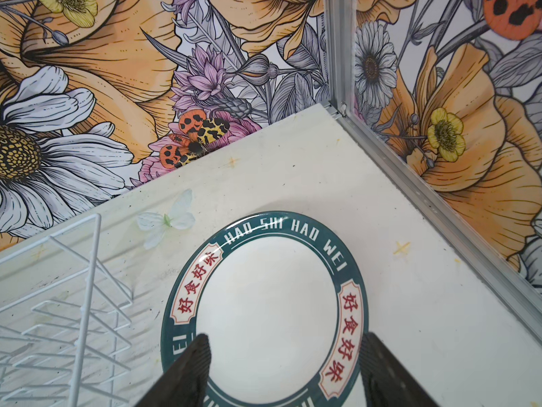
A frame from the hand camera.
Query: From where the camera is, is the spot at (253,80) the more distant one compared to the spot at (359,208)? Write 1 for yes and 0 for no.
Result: 1
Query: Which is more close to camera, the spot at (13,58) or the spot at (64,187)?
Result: The spot at (13,58)
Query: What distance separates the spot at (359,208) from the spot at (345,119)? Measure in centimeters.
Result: ~22.3 cm
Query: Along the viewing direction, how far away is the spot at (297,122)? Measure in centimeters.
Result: ~44.2 cm
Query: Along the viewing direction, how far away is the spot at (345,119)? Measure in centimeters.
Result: ~45.0 cm
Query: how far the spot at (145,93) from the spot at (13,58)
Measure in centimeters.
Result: ~14.3 cm
